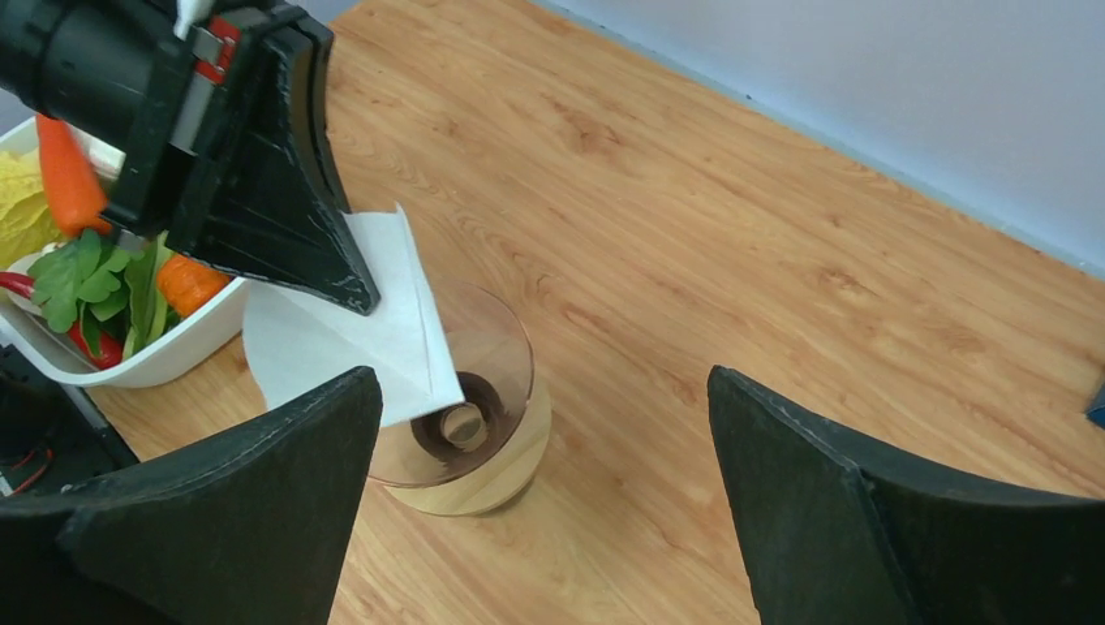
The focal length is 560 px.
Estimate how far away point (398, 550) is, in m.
0.45
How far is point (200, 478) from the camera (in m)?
0.07
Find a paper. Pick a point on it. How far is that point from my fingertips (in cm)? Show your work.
Where the fingertips would meet: at (524, 377), depth ≈ 14.9 cm
Paper: at (309, 339), depth ≈ 24.8 cm
Forward = object depth − fingertip depth = 24.8 − 14.9 = 9.9 cm
Right of the fingertips ≈ -10.0 cm
Down from the fingertips ≈ -0.5 cm
Total distance = √(forward² + right² + down²) = √(9.9² + (-10.0)² + (-0.5)²) = 14.1 cm
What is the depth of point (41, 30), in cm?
17.7
